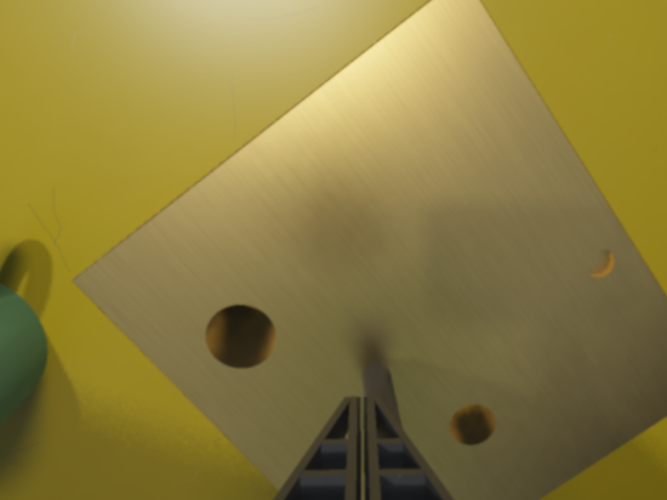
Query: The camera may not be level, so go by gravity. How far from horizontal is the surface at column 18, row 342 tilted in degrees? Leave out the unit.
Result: 90
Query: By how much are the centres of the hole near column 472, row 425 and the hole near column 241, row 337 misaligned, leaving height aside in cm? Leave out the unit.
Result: 10
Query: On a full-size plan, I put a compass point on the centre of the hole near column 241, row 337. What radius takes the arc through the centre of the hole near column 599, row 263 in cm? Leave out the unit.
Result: 14
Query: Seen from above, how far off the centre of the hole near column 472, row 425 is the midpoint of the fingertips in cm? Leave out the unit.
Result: 7
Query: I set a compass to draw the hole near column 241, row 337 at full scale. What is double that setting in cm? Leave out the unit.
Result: 3
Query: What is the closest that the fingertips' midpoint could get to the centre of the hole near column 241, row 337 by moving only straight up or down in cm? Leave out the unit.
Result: 4
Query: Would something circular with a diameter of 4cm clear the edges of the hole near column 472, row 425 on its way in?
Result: nope
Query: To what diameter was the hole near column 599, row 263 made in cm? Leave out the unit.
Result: 1
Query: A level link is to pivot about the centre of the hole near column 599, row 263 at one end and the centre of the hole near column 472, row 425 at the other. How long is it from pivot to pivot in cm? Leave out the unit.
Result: 8
